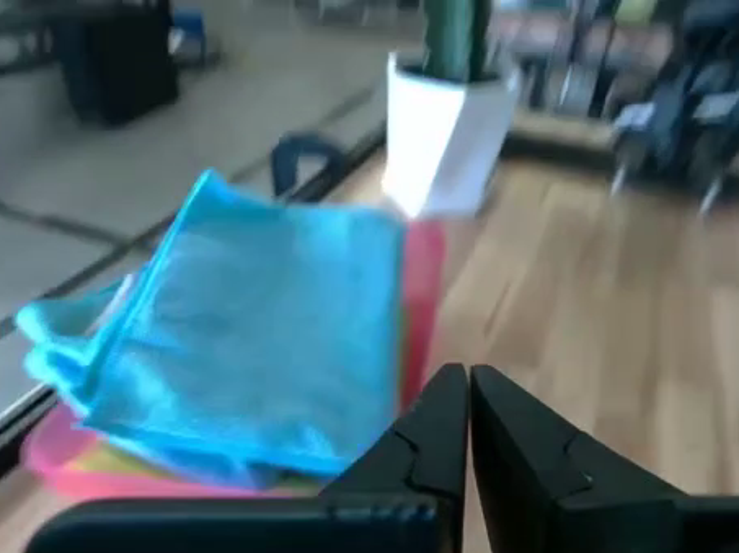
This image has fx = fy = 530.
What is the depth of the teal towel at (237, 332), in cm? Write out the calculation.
Physical size ≈ 18.2 cm
Edges: (81, 296), (398, 369)
Size in pixels = √((398 - 81)² + (369 - 296)²) = 325 px
Depth = focal length · physical size / size in pixels = 530 · 18.2 / 325 = 29.7 cm
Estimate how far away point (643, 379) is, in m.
0.39
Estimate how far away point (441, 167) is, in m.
0.54
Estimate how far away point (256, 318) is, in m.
0.28
